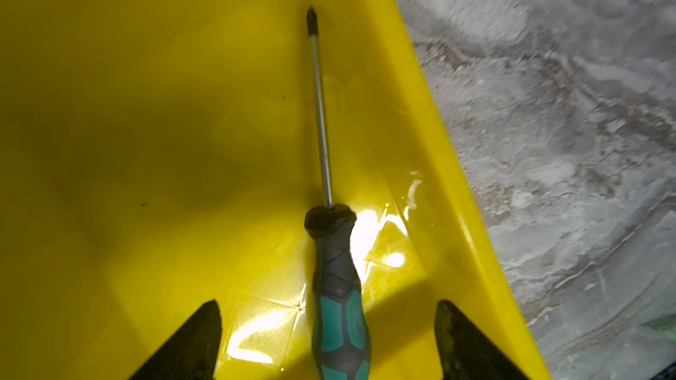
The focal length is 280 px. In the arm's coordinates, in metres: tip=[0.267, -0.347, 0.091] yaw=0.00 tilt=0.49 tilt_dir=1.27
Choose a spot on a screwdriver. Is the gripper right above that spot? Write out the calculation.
Screwdriver: at (340, 337)
Spot straight below the gripper: (312, 267)
Error right in the picture ≈ 0.013 m
Error up in the picture ≈ -0.030 m
Picture right, in the arm's axes = (cos(yaw), sin(yaw)) = (cos(0.00), sin(0.00)) = (1.000, 0.000)
Picture up, in the arm's axes = (-sin(yaw), cos(yaw)) = (0.000, 1.000)
Move = error right × picture right + error up × picture up = 0.013 × (1.000, 0.000) + (-0.030) × (0.000, 1.000) = (0.013, -0.030) m
New position = tip + move = (0.267, -0.347) + (0.013, -0.030) = (0.280, -0.377) m
Length of the move = √(0.013² + (-0.030)²) = 0.033 m
Lined up (within 0.02 m)? 0.033 ≥ 0.02, so no
